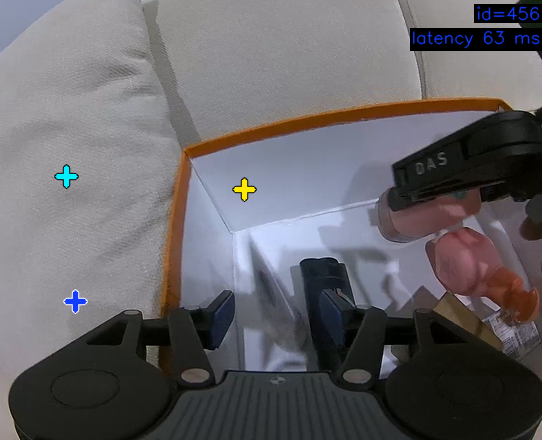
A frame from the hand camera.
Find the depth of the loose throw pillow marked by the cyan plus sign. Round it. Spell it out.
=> Eighteen centimetres
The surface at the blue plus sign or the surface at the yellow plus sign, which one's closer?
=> The surface at the blue plus sign
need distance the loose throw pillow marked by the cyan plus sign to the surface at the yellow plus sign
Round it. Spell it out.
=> Seventeen centimetres
